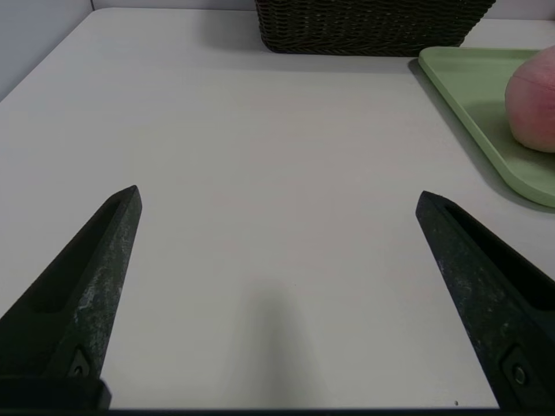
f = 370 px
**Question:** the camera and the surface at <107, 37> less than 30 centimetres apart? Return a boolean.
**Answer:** false

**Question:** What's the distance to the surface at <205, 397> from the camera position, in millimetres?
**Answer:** It's roughly 161 millimetres from the lens.

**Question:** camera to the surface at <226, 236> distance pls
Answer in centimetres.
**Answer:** 23.0 centimetres or so.

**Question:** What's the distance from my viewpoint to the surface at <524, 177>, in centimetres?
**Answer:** Estimated at 29.1 centimetres.

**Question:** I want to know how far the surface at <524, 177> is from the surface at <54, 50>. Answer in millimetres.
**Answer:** My estimate is 493 millimetres.

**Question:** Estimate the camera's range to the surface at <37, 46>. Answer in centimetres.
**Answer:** 39.7 centimetres from the camera.

